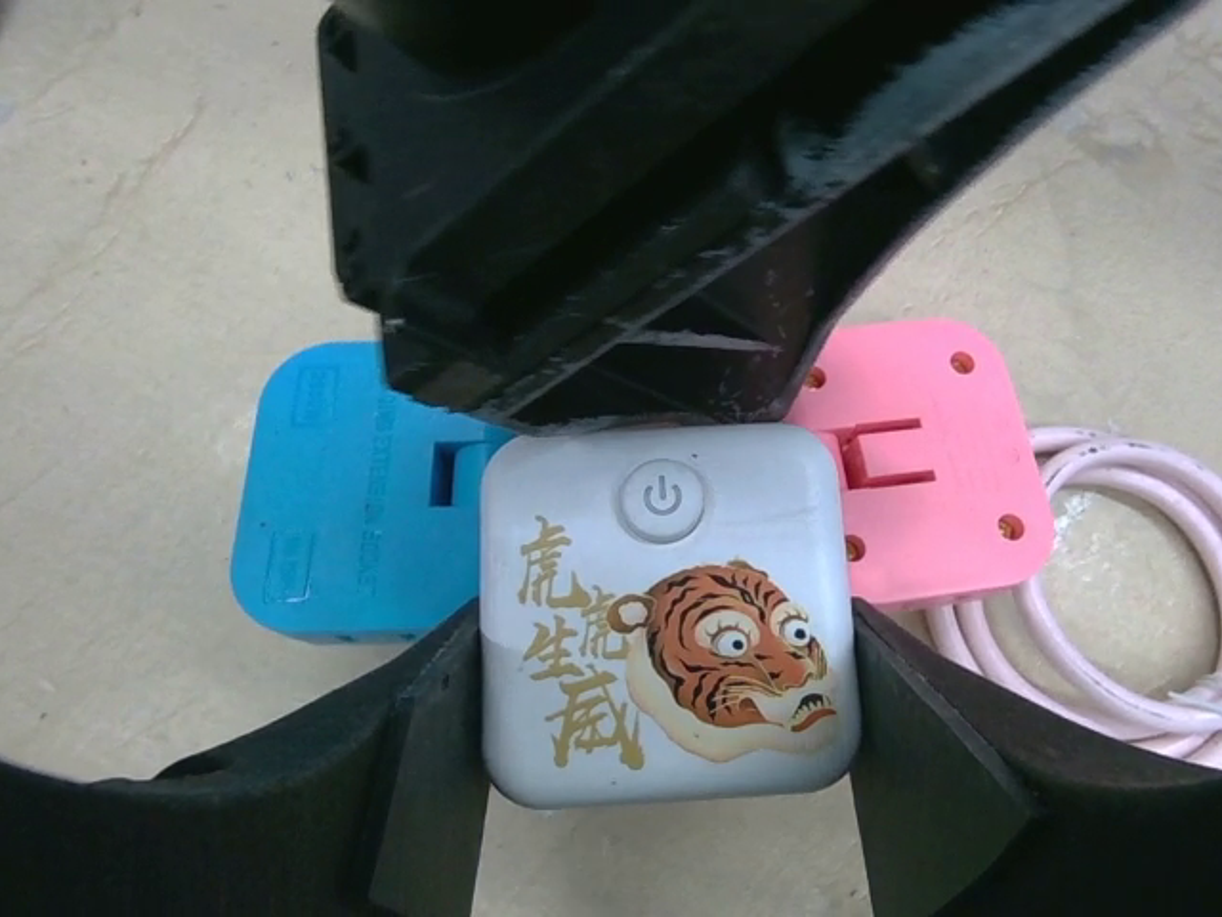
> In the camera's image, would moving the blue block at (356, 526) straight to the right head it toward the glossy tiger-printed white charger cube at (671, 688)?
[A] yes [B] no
[A]
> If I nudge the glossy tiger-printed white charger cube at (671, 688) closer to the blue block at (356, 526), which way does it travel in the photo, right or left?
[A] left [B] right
[A]
